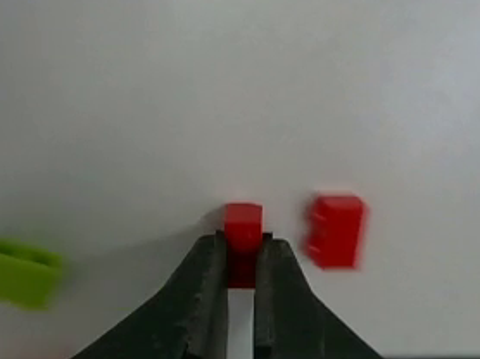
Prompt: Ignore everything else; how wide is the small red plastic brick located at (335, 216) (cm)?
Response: It's about 1.2 centimetres across.

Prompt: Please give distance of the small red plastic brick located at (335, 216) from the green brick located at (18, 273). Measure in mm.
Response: Looks like 68 millimetres.

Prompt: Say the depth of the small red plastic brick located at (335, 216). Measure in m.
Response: 0.150 metres from the camera.

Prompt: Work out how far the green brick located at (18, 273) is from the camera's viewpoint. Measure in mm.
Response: Its depth is about 136 millimetres.

